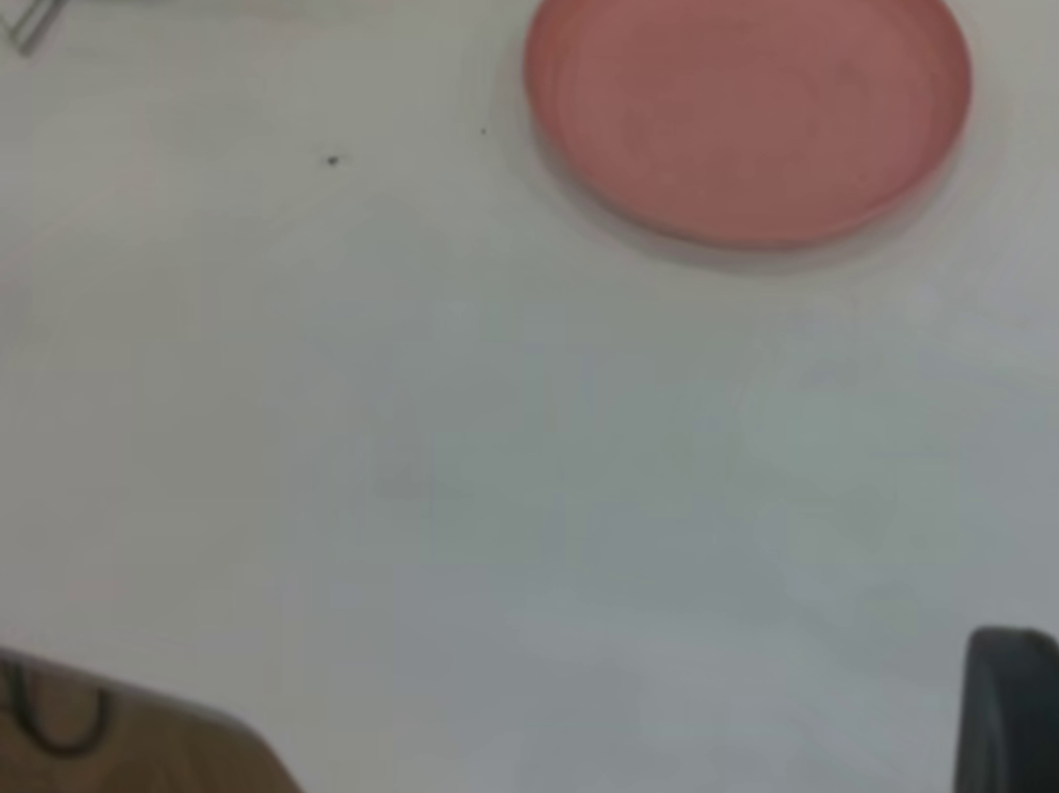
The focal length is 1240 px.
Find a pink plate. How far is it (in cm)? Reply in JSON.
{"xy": [748, 80], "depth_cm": 58.1}
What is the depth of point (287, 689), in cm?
43.6
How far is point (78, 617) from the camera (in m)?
0.449
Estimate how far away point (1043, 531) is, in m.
0.470
